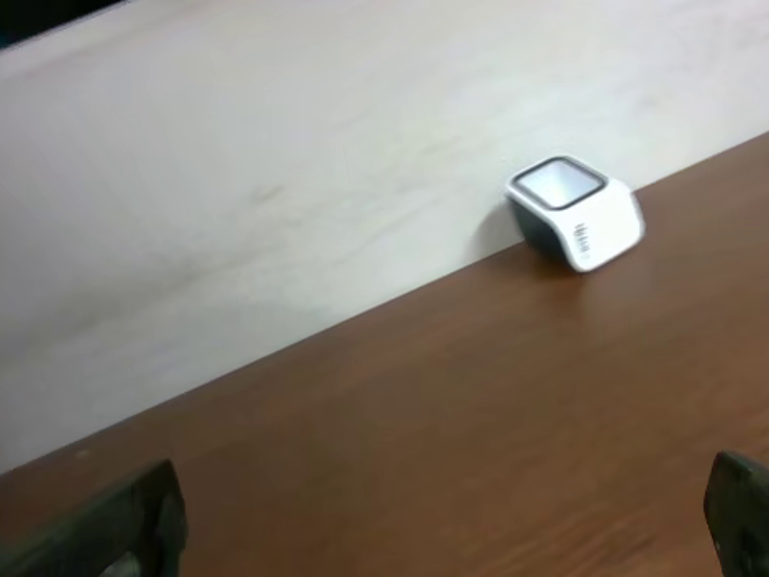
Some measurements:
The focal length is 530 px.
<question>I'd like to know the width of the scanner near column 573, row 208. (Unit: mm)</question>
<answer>Best guess: 125 mm.</answer>
